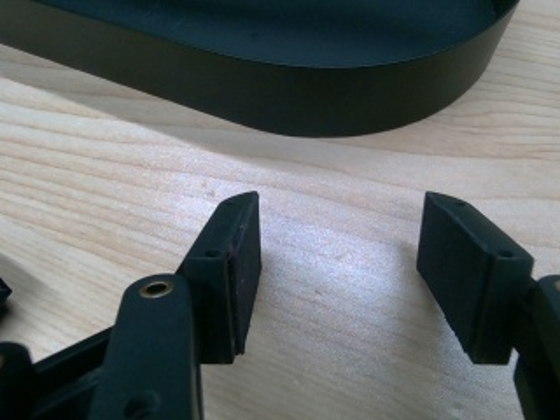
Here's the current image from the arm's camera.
Compare pixel (473,263) with pixel (504,142): which one is closer to the camera?
A) pixel (504,142)
B) pixel (473,263)
=> B
Compare pixel (406,37) with pixel (202,256): which one is closer to the camera?
A) pixel (406,37)
B) pixel (202,256)
=> B
I'm wondering how far pixel (44,301) is from pixel (473,263).
A) 24.1 centimetres
B) 2.3 centimetres
C) 11.0 centimetres
D) 5.0 centimetres
=> C
Range to pixel (44,301)?
A) 11.0 centimetres
B) 47.8 centimetres
C) 22.9 centimetres
D) 5.3 centimetres
=> A
Where along the depth axis is pixel (406,340), counting from the camera?
A) 20.4 centimetres
B) 4.6 centimetres
C) 2.2 centimetres
D) 9.7 centimetres
=> D
Tell me how far into the scene pixel (289,396) sits, measured from the camera.
A) 9.3 centimetres
B) 25.3 centimetres
C) 15.3 centimetres
=> A
